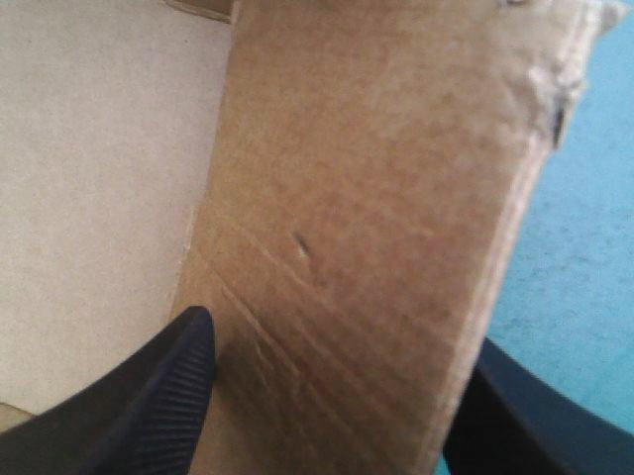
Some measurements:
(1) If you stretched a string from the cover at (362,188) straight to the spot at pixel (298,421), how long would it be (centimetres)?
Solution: 4.9 cm
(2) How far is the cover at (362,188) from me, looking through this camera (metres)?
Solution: 0.092 m
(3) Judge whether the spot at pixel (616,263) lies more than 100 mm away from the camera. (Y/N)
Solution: Y
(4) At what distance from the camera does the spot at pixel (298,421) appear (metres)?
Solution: 0.100 m
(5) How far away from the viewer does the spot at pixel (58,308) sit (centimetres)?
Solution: 20.0 cm
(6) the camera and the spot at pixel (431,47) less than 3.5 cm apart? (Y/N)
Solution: N
